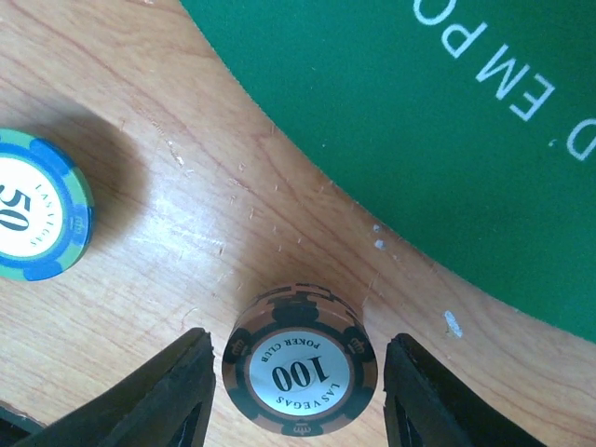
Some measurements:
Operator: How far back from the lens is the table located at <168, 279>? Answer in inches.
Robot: Approx. 4.5 in
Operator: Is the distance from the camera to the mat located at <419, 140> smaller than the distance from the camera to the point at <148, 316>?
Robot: Yep
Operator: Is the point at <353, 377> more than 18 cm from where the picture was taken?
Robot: Nope
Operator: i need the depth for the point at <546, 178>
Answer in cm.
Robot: Approx. 9.8 cm
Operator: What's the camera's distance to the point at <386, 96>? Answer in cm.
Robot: Approx. 9.4 cm
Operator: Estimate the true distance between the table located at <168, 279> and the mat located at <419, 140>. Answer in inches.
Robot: Approx. 3.3 in
